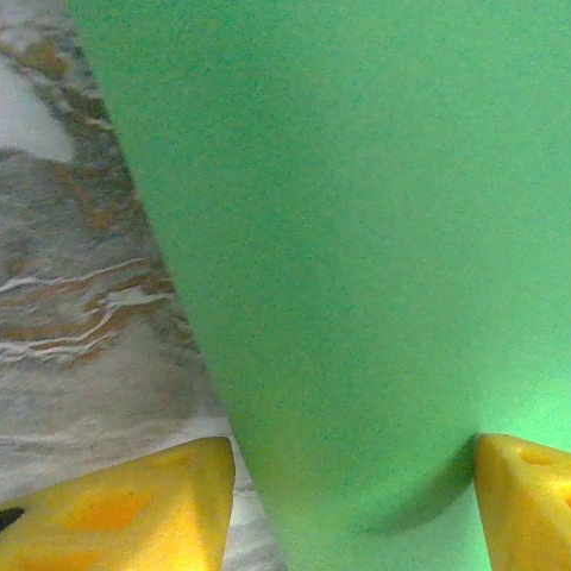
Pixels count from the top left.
(1) Distance, please: fingertips to the green paper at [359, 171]. Measure in mm. Answer in a sentence.
Solution: Measured from the fingertips, the green paper is 58 mm away.
